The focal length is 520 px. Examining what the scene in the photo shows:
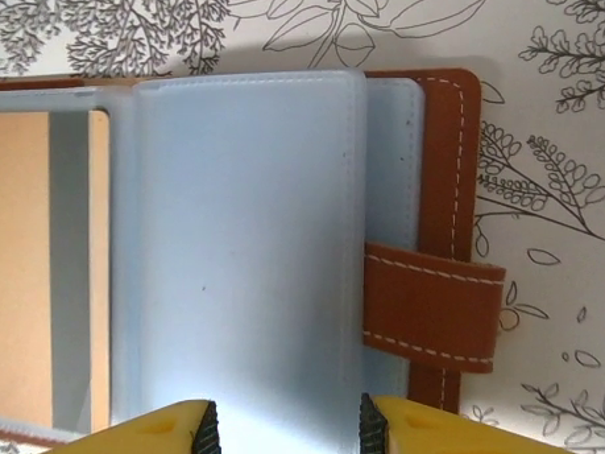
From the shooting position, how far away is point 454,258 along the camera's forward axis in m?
0.11

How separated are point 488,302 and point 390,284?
0.02 m

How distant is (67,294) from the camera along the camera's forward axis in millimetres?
134

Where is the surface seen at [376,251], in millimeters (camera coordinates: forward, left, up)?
(110, -16, -5)

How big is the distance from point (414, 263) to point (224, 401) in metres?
0.06

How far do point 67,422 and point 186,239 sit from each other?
0.213 feet

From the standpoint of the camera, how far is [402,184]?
11.2 cm

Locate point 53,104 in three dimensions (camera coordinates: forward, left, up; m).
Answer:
(0.131, 0.065, 0.032)

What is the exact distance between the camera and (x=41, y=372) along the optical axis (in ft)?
0.46

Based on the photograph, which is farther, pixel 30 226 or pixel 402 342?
pixel 30 226

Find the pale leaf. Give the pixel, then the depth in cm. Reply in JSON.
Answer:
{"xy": [253, 265], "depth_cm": 11.6}

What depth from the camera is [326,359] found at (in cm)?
11.4

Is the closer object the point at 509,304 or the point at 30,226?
the point at 509,304

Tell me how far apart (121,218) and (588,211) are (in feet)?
0.35

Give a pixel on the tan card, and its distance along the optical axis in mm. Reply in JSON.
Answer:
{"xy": [3, 265], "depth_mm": 139}

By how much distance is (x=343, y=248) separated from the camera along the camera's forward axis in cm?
11.1

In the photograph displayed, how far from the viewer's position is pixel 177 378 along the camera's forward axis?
12.5 centimetres

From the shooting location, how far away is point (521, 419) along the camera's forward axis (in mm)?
117
